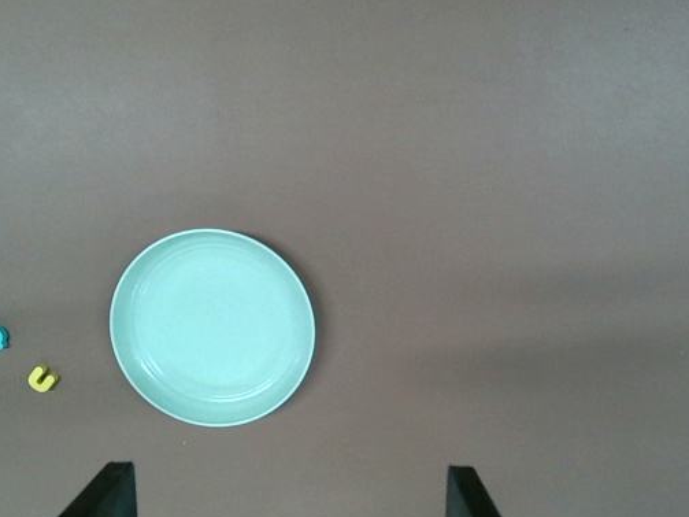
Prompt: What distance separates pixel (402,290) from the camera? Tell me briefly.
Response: Looks like 52.3 centimetres.

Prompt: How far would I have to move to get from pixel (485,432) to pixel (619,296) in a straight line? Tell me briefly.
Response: Close to 19.1 centimetres.

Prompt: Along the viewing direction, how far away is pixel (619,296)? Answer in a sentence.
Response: I'd estimate 52.4 centimetres.

